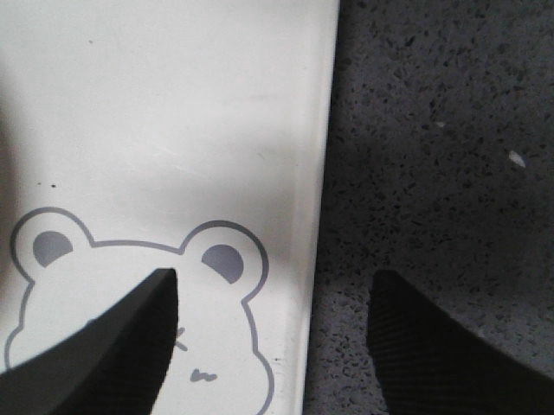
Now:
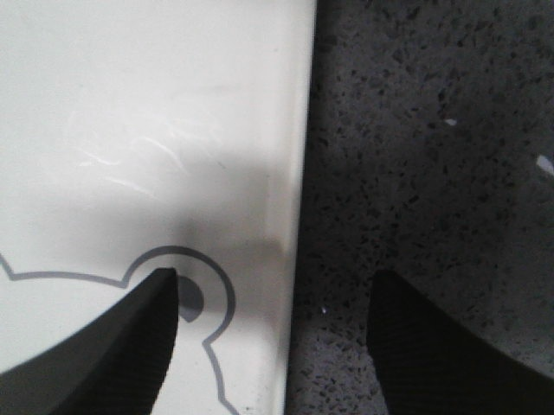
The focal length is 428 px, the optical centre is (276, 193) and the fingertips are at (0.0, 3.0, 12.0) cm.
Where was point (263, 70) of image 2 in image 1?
[295, 83]
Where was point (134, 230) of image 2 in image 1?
[191, 207]
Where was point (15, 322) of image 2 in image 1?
[92, 282]
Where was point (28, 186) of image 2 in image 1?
[110, 171]
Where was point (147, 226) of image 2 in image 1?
[201, 204]
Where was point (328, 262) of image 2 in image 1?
[343, 236]
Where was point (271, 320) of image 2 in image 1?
[297, 283]
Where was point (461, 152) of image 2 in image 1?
[449, 148]
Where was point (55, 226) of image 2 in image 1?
[130, 203]
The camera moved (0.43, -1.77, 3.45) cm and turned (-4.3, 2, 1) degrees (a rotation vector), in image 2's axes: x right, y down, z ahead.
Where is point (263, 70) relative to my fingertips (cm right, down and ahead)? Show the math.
In image 1: (295, 83)
Lens distortion: small
Without the rotation = (295, 83) rotated by (4.3, -2, -1) degrees = (278, 48)
Shift in y = 48 - 70 = -22 px
Pixels from centre = 48 - 193 = -145 px
Depth = (focal length × move down - pixels from centre × move ahead) / shift = (428 × (-1.77) - (-145) × 3.45) / (-22) = (-757.56 - (-500.25)) / (-22) = -257.31 / (-22) = 11.7 cm
Right of the camera = (x - centre x) × depth / focal length = (263 - 276) × 11.7 / 428 = -0.4 cm
Down from the camera = (y - centre y) × depth / focal length = (70 - 193) × 11.7 / 428 = -3.4 cm
From the fingertips = (right, down, depth) - fingertips = (-0.4, -3.4, 11.7) - (0.0, 3.0, 12.0) = (-0.4, -6.4, -0.3) cm
Between the fingers? no
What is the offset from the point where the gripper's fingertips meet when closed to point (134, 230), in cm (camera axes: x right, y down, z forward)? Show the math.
In image 1: (191, 207)
Lens distortion: small
Without the rotation = (191, 207) rotated by (4.3, -2, -1) degrees = (175, 176)
Shift in y = 176 - 230 = -54 px
Pixels from centre = 176 - 193 = -17 px
Depth = (focal length × move down - pixels from centre × move ahead) / shift = (428 × (-1.77) - (-17) × 3.45) / (-54) = (-757.56 - (-58.65)) / (-54) = -698.91 / (-54) = 12.9 cm
Right of the camera = (x - centre x) × depth / focal length = (134 - 276) × 12.9 / 428 = -4.3 cm
Down from the camera = (y - centre y) × depth / focal length = (230 - 193) × 12.9 / 428 = 1.1 cm
From the fingertips = (right, down, depth) - fingertips = (-4.3, 1.1, 12.9) - (0.0, 3.0, 12.0) = (-4.3, -1.9, 0.9) cm
Between the fingers? no
